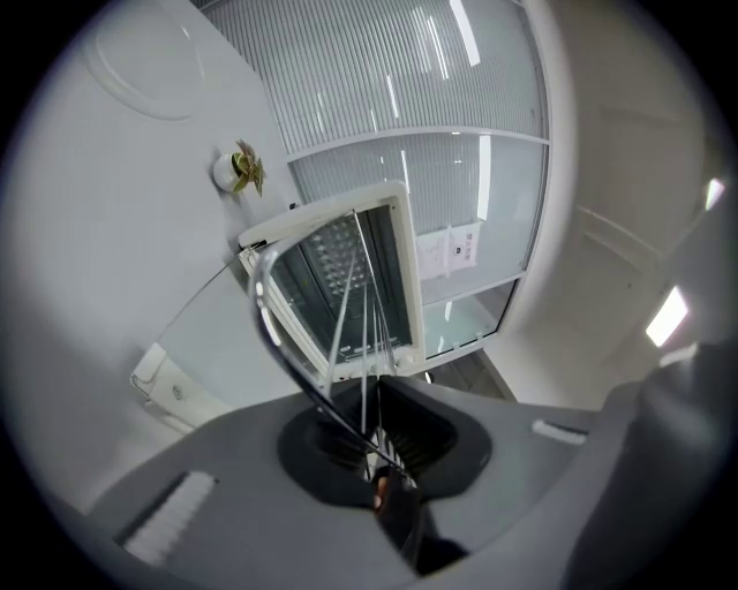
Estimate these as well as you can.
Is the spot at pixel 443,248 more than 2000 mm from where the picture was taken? no
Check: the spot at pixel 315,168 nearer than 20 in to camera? no
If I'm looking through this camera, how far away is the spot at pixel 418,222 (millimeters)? 871 mm
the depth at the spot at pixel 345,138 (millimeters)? 573 mm
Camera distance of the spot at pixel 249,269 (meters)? 0.207 m
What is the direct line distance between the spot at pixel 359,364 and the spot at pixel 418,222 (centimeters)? 77.2 cm
